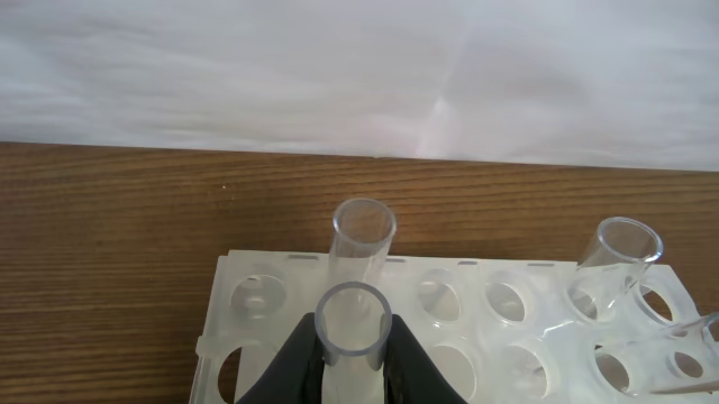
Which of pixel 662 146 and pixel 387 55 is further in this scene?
pixel 662 146

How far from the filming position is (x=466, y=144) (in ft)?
0.995

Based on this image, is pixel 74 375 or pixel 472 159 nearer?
pixel 74 375

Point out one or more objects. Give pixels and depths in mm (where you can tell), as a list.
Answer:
- clear test tube (354, 327)
- rack (472, 327): 124 mm

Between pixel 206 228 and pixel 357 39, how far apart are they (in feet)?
0.509

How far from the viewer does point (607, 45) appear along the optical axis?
9.59 inches

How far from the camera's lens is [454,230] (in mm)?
266

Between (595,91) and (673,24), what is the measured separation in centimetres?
5.5

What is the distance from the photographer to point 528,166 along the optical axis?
323 mm

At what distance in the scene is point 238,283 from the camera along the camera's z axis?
12.4 centimetres

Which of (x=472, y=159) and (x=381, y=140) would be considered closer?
(x=381, y=140)

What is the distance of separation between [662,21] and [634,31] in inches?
0.64

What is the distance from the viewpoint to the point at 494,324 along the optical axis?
4.96 inches

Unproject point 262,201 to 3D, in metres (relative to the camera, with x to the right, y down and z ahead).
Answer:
(-0.064, -0.001, 0.260)

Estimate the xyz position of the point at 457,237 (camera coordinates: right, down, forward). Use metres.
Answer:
(0.076, 0.025, 0.262)

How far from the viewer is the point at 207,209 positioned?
249 mm

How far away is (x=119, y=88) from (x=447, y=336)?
0.249 metres

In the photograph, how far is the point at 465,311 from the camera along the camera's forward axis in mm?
127
